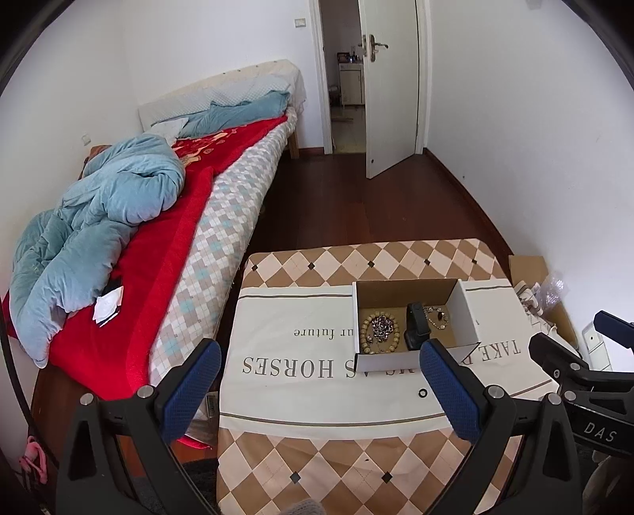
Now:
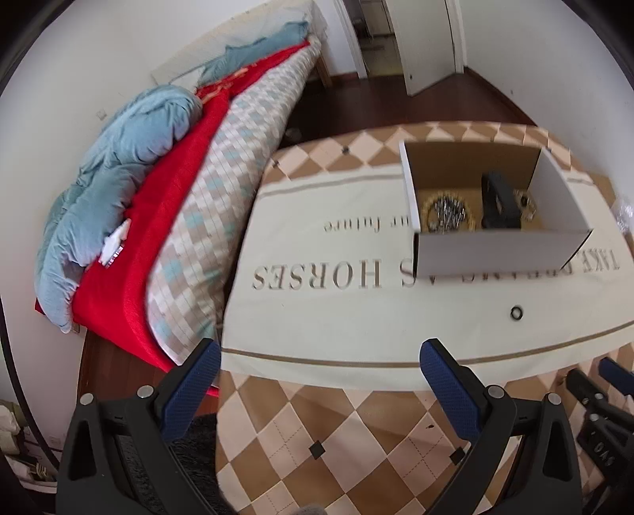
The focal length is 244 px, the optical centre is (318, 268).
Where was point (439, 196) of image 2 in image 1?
[376, 315]
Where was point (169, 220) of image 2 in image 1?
[165, 302]
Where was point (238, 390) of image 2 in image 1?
[236, 441]
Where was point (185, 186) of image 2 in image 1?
[176, 271]
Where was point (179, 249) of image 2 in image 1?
[176, 330]
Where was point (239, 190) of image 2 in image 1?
[222, 282]
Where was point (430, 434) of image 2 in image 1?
[367, 464]
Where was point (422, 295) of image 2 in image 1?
[360, 383]
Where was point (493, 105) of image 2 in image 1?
[444, 189]
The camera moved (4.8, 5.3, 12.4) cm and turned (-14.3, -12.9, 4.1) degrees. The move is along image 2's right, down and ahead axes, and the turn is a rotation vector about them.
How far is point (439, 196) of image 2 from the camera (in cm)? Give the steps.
Same point in image 1: (376, 315)
Lens distortion: too large to triangulate
Depth by eye ≈ 24.5 cm
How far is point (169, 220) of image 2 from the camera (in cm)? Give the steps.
Same point in image 1: (165, 302)
Lens distortion: too large to triangulate
Depth by eye ≈ 34.3 cm
